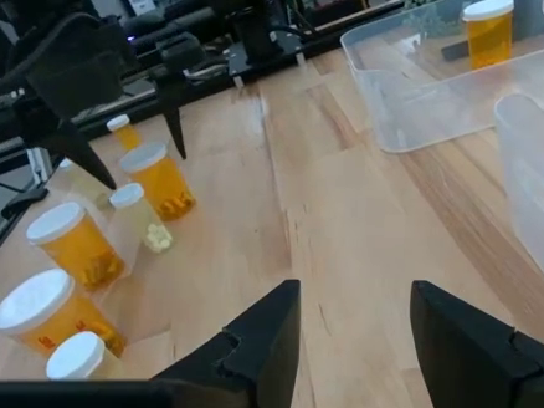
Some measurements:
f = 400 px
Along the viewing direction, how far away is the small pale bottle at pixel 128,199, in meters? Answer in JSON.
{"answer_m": 0.320}
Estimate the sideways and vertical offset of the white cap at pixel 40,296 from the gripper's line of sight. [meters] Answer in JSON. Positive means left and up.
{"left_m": 0.179, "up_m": -0.067}
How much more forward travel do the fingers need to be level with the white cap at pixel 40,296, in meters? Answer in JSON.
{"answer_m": 0.111}
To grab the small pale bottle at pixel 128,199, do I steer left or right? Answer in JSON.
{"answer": "left"}
